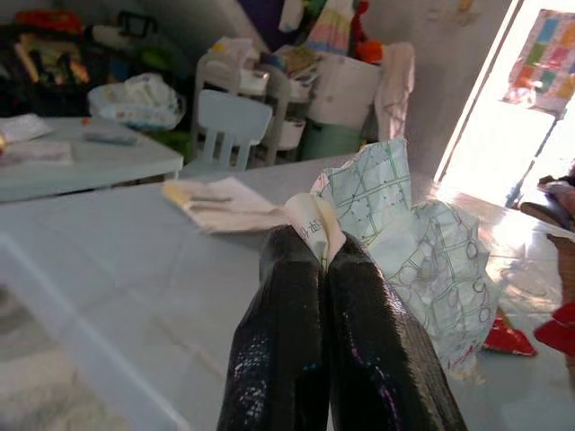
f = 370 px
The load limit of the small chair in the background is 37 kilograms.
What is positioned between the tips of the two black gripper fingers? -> A pale, crumpled piece of material with printed markings is between the tips of the gripper fingers.
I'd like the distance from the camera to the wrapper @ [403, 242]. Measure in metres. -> 0.132 m.
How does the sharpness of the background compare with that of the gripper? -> The background is noticeably blurrier than the gripper.
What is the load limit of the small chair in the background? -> 37 kilograms
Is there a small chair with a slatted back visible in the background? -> Yes, a small chair with a slatted back is visible in the background.
